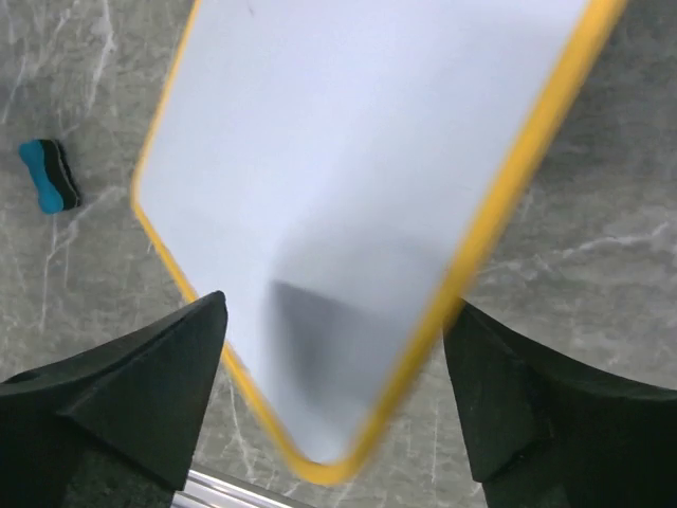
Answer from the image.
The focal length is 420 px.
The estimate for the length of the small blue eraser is 2.8 inches.
